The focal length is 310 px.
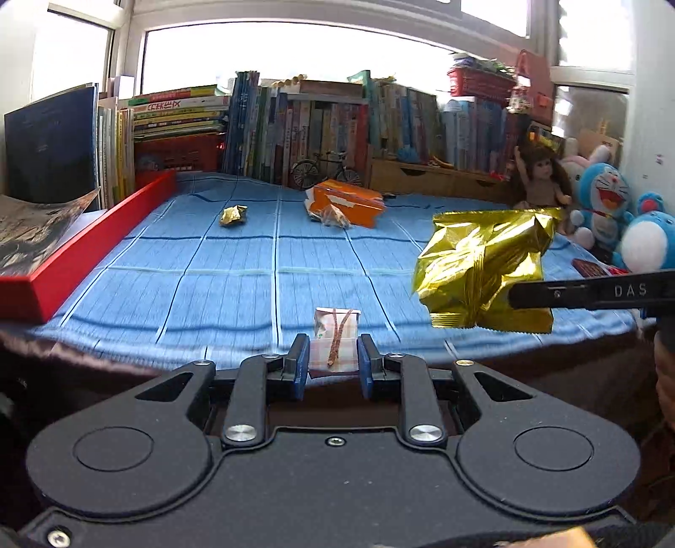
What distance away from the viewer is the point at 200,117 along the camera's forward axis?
62.6 cm

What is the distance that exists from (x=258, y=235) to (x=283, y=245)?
0.053 meters

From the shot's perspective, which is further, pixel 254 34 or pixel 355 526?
pixel 254 34

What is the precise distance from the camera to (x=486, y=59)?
80.9 centimetres

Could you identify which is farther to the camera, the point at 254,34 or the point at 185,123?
the point at 254,34

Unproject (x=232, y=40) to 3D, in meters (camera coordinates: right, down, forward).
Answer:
(-0.313, -0.688, 0.742)

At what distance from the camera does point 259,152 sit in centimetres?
73.1

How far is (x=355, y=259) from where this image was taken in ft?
1.396

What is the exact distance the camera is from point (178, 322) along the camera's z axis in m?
0.266

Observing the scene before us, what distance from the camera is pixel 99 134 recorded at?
407mm

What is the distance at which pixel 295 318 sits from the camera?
0.977 feet

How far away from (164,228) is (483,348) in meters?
0.484

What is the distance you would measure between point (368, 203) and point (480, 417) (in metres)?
0.514

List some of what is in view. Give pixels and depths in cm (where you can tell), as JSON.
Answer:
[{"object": "small white wrapper", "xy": [336, 337]}, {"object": "model bicycle", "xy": [327, 171], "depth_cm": 77.8}, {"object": "bag", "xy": [481, 270], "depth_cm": 21.9}, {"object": "orange box", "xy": [350, 202], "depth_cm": 56.0}, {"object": "blue mat", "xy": [220, 261], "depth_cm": 38.0}, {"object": "small gold wrapper", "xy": [232, 215], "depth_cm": 48.6}]

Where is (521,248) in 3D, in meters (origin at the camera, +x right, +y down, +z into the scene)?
(0.144, -0.014, 0.214)

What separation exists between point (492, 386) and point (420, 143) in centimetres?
86.5

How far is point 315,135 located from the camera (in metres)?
0.755

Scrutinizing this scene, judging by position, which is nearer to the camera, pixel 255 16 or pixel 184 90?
pixel 184 90
